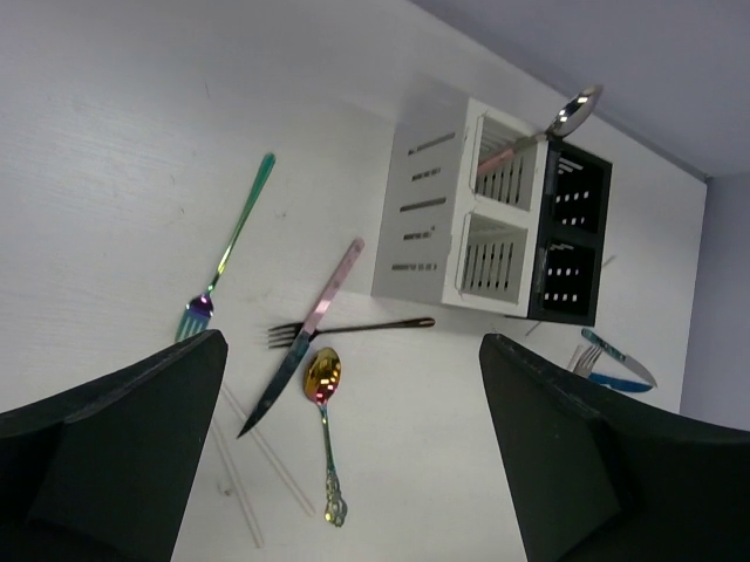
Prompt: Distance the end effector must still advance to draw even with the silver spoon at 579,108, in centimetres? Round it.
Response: About 32 cm, forward only.

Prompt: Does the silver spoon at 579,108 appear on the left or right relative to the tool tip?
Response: Right, judging by the image.

